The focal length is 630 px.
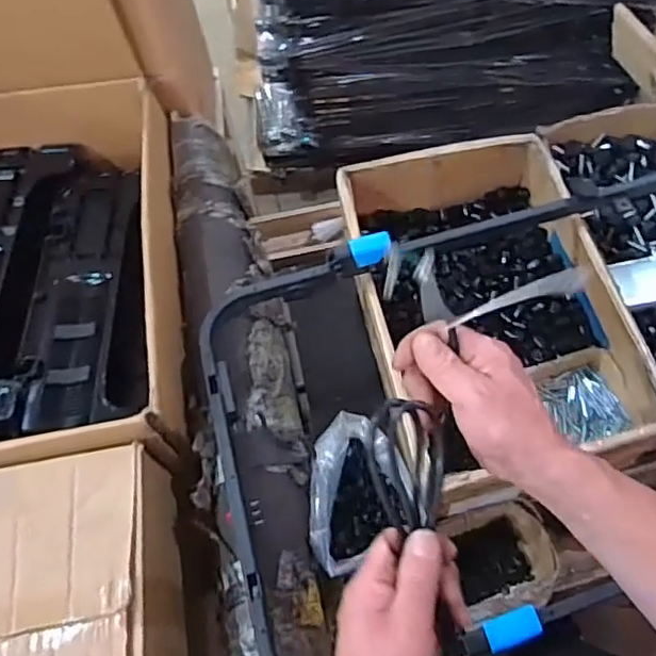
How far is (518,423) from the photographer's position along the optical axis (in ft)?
1.460

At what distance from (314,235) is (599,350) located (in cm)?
54.6

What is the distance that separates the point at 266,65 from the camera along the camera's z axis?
162.1 cm

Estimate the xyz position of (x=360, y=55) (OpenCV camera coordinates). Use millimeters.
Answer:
(90, -711, 1607)

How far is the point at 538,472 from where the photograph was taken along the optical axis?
44.4 centimetres

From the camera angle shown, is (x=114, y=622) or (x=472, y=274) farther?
(x=472, y=274)

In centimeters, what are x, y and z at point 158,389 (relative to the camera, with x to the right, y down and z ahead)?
(-18.7, 6.7, 75.0)

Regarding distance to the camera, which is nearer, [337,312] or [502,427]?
[502,427]

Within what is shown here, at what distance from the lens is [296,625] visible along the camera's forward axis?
0.697 meters

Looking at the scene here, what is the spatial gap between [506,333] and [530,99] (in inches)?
51.85

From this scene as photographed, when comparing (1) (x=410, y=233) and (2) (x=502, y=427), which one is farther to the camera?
(1) (x=410, y=233)

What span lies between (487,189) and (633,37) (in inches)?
16.66

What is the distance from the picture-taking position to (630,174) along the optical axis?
1.066 meters

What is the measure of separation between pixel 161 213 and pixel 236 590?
51.1 cm

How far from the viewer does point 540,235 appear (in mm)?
1022

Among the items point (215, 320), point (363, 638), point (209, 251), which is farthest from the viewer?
point (209, 251)

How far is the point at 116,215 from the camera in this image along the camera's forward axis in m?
1.028

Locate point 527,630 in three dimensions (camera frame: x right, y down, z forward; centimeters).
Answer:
(19.4, 28.9, 60.0)

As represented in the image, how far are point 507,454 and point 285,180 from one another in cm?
164.6

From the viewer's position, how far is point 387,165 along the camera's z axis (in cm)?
97.7

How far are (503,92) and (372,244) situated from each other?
1.466m

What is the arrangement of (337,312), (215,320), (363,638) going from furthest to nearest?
(337,312)
(215,320)
(363,638)

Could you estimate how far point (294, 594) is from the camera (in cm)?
70.9
